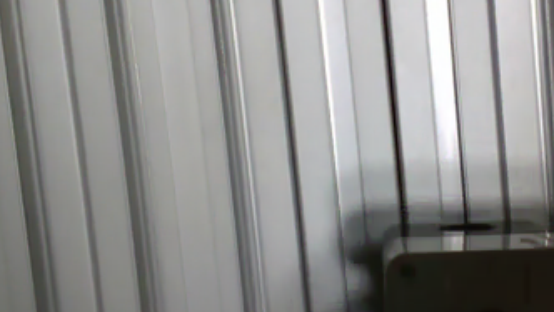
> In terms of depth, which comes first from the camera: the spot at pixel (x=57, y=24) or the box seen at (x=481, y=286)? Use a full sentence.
Weighing the spot at pixel (x=57, y=24) against the box seen at (x=481, y=286) for camera distance, the nearer is the box seen at (x=481, y=286).
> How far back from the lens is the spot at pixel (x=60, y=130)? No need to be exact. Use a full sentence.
Seen from the camera, the spot at pixel (x=60, y=130) lies at a depth of 34cm.
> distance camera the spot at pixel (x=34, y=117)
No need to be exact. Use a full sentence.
The spot at pixel (x=34, y=117) has a depth from the camera of 34cm.
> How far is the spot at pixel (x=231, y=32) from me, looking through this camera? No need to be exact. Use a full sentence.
The camera is separated from the spot at pixel (x=231, y=32) by 33cm.
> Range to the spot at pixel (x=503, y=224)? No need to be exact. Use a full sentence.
From where the picture was taken, the spot at pixel (x=503, y=224) is about 32cm away.
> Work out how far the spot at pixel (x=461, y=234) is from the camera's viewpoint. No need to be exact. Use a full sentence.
The spot at pixel (x=461, y=234) appears at a camera distance of 32cm.
